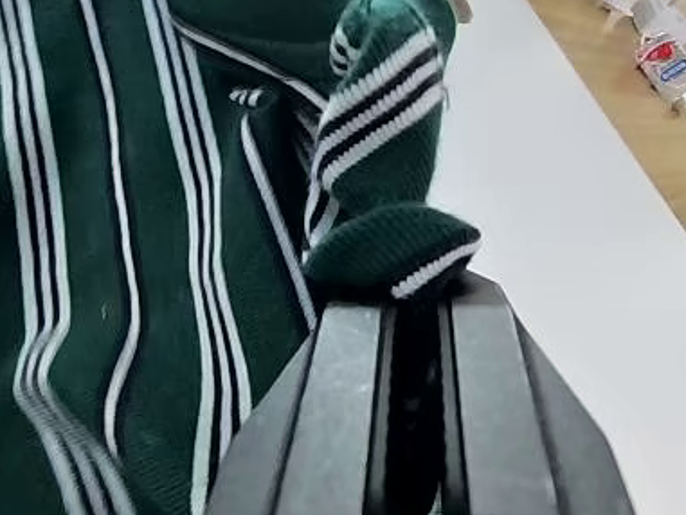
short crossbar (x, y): no short crossbar visible
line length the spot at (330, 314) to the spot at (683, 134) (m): 0.526
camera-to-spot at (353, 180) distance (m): 0.087
